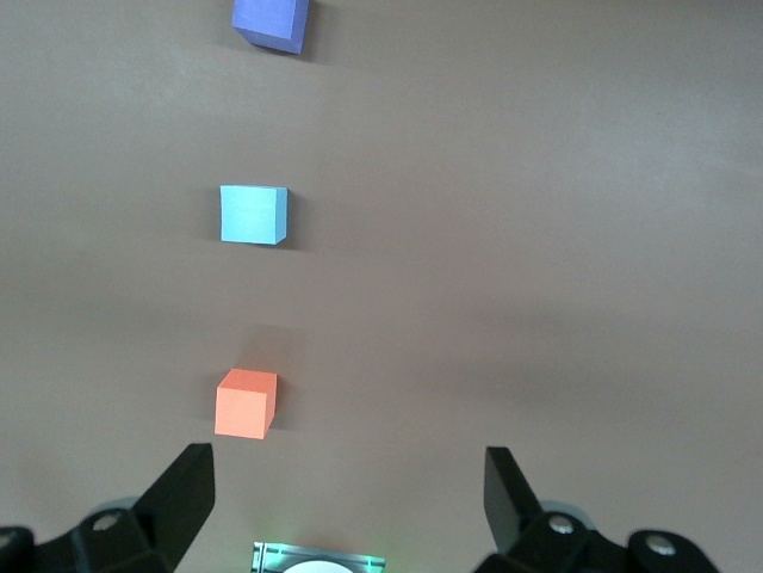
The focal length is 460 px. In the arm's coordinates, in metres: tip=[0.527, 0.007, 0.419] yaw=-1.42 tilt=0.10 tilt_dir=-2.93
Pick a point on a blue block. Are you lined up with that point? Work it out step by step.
Blue block: pixel (266, 23)
Going straight down, the gripper lands at: (370, 262)
Gap right in the image ~ -0.097 m
Gap up in the image ~ 0.254 m
Image right, in the arm's axes = (cos(yaw), sin(yaw)) = (cos(-1.42), sin(-1.42)) = (0.150, -0.989)
Image up, in the arm's axes = (-sin(yaw), cos(yaw)) = (0.989, 0.150)
Move = gap right * image right + gap up * image up = -0.097 * (0.150, -0.989) + 0.254 * (0.989, 0.150) = (0.237, 0.134) m
Target = tip + move = (0.527, 0.007) + (0.237, 0.134) = (0.764, 0.141) m
Distance to move = sqrt(0.237**2 + 0.134**2) = 0.272 m
Lined up (within 0.02 m)? 0.272 >= 0.02, so no
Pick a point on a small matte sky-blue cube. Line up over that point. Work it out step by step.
Small matte sky-blue cube: pixel (253, 209)
Going straight down, the gripper lands at: (370, 262)
Gap right in the image ~ -0.124 m
Gap up in the image ~ 0.071 m
Image right, in the arm's axes = (cos(yaw), sin(yaw)) = (cos(-1.42), sin(-1.42)) = (0.150, -0.989)
Image up, in the arm's axes = (-sin(yaw), cos(yaw)) = (0.989, 0.150)
Move = gap right * image right + gap up * image up = -0.124 * (0.150, -0.989) + 0.071 * (0.989, 0.150) = (0.052, 0.133) m
Target = tip + move = (0.527, 0.007) + (0.052, 0.133) = (0.579, 0.140) m
Distance to move = sqrt(0.052**2 + 0.133**2) = 0.143 m
Lined up already (within 0.02 m)? 0.143 >= 0.02, so no
